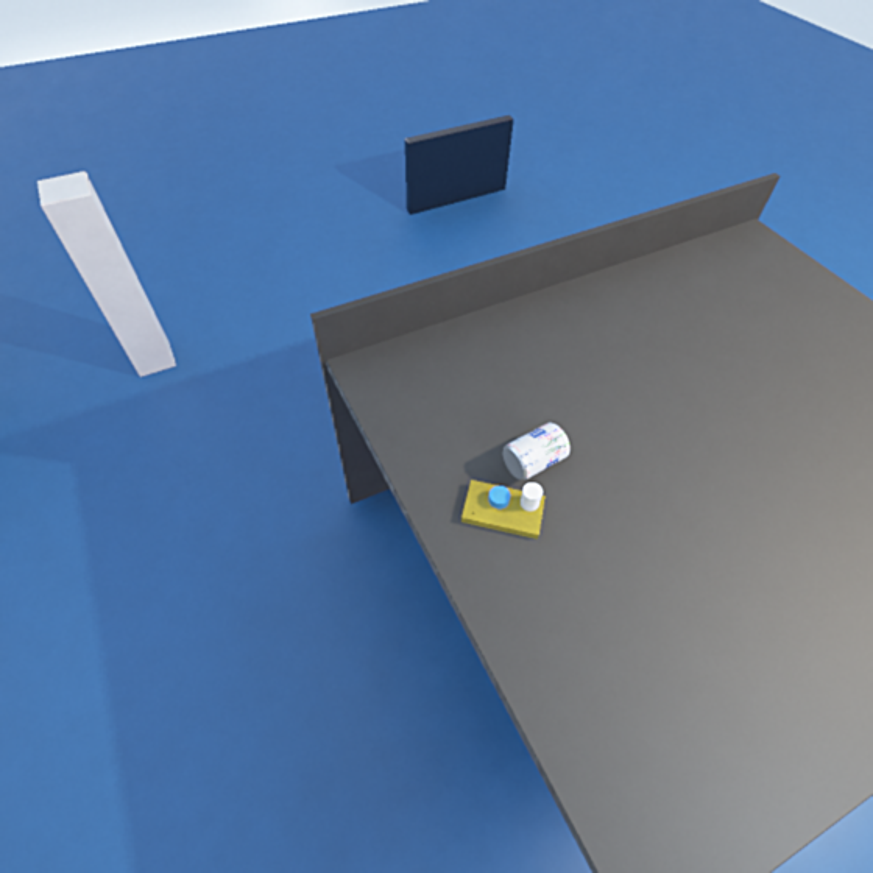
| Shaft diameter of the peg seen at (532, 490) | 3.4 cm |
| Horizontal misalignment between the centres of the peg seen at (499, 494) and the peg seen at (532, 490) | 5.7 cm |
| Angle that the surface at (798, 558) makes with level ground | 0° |
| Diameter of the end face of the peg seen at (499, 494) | 3.8 cm |
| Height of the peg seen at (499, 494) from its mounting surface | 1.8 cm |
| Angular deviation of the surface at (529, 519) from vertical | 90° |
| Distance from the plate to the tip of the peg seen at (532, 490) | 4.3 cm |
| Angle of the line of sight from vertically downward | 37° |
